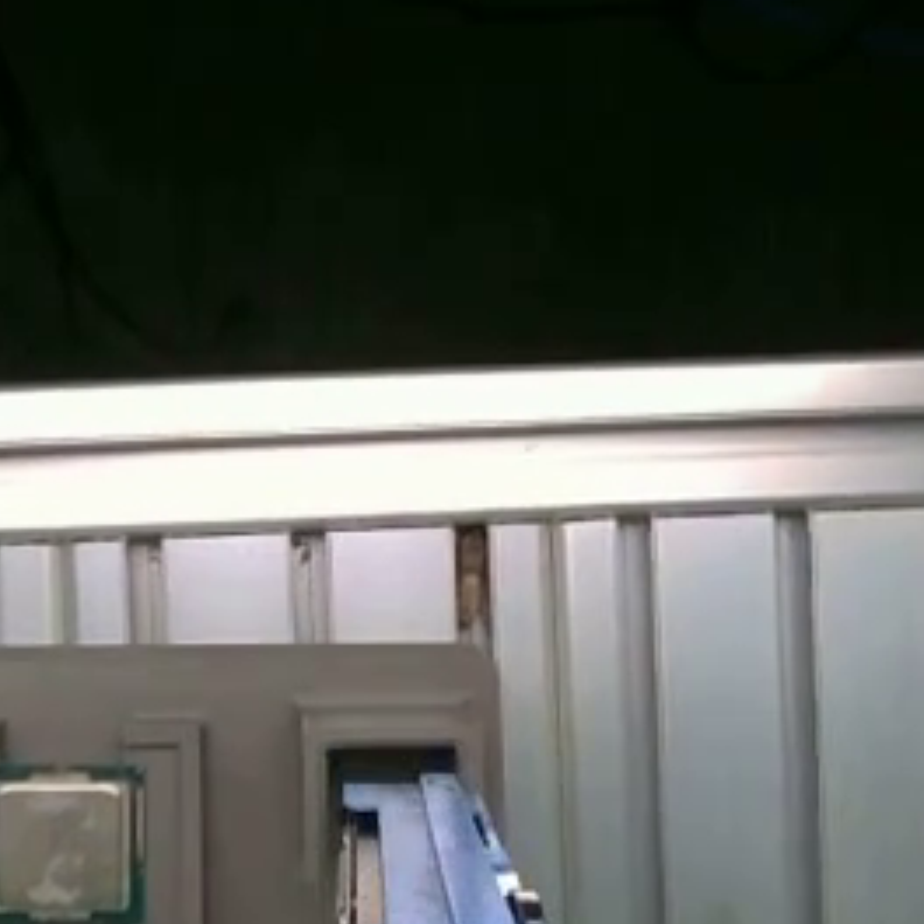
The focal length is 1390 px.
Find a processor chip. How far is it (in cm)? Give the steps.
Pixel: (64, 820)
Edge pixels: (63, 768), (63, 922)
Apparent size = 922 − 768 = 154 px
True size ≈ 3.5 cm
Distance from the camera = focal length × true size ÷ apparent size = 1390 × 3.5 ÷ 154 = 31.6 cm
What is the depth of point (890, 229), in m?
1.172
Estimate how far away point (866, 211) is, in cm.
117.1
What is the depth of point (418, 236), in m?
1.163
